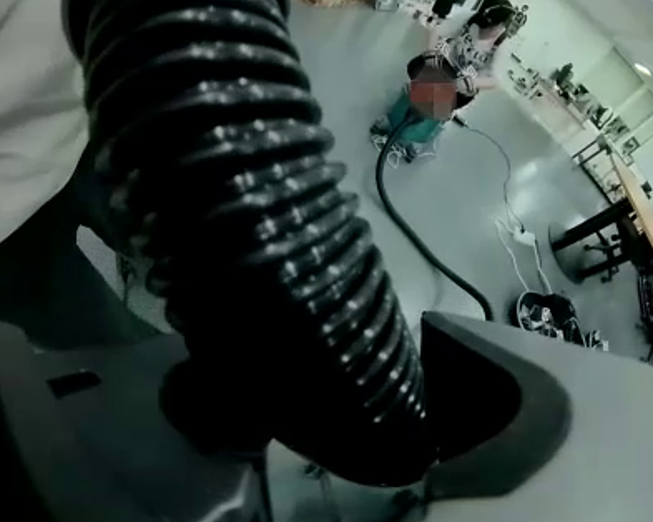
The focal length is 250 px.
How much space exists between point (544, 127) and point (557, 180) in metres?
1.412

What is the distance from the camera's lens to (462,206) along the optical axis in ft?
4.655

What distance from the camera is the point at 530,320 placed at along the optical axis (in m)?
1.134

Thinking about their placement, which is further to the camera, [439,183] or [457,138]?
[457,138]

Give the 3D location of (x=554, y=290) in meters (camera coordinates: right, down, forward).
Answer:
(1.598, 0.312, 1.426)

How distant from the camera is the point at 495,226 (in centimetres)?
145.2

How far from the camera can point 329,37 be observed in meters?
1.704

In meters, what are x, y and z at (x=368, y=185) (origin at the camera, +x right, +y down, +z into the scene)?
(0.216, -0.396, 1.273)

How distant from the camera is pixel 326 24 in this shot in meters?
1.783

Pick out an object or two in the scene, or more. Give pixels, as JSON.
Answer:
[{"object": "ribbed hose", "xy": [255, 210]}]

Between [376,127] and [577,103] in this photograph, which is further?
[577,103]

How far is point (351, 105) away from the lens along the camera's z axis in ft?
4.771

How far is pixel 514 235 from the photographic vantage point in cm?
147.2

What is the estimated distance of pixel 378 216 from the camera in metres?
1.228

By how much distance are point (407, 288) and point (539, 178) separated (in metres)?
2.088

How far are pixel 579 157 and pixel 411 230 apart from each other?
406.6cm

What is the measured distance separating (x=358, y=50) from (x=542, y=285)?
248.1cm

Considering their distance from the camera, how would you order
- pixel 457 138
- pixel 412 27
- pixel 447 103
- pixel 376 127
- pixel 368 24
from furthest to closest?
pixel 412 27, pixel 368 24, pixel 457 138, pixel 376 127, pixel 447 103
